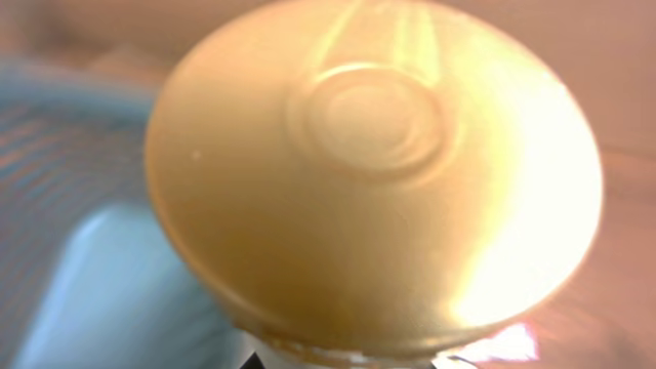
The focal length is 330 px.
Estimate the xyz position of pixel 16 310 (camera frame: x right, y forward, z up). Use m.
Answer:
(-0.360, 0.380, -0.143)

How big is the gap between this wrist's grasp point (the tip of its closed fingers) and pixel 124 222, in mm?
476

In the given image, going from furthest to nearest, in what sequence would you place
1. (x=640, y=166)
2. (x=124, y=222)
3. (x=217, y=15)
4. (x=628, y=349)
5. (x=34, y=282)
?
(x=640, y=166) > (x=628, y=349) > (x=217, y=15) > (x=124, y=222) > (x=34, y=282)

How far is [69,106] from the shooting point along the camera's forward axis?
20.92 inches

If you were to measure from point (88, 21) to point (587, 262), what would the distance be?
1.039 metres

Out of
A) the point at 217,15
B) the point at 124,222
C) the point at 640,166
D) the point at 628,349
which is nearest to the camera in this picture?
the point at 124,222

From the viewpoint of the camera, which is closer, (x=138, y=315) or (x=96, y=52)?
(x=138, y=315)

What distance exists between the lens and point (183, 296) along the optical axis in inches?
17.88

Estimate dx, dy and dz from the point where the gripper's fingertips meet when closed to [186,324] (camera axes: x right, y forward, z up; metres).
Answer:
(-0.191, 0.348, -0.152)

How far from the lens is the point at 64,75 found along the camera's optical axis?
0.577 meters

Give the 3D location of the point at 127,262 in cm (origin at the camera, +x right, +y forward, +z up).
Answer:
(-27.8, 45.4, -10.6)

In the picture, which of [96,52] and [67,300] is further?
[96,52]

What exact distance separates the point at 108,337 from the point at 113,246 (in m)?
0.117

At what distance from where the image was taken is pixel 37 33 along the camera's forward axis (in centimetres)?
59.3

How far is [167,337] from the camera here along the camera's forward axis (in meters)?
0.432

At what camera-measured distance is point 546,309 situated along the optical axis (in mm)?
593

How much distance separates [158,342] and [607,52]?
79.8 cm

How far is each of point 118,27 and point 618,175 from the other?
1.089 meters

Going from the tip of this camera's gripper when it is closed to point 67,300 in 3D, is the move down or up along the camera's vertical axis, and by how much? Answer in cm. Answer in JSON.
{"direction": "down", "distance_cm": 11.4}

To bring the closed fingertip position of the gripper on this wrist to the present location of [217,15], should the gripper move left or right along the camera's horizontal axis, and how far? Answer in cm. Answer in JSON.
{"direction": "left", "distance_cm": 18.3}

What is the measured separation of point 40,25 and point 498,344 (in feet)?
3.197

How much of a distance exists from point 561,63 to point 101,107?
77.0 centimetres

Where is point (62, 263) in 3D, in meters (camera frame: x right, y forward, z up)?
(-0.345, 0.425, -0.101)

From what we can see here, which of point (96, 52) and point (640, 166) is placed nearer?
point (96, 52)

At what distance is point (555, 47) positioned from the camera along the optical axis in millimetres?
532

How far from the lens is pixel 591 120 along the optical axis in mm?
689

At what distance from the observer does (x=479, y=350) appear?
541 mm
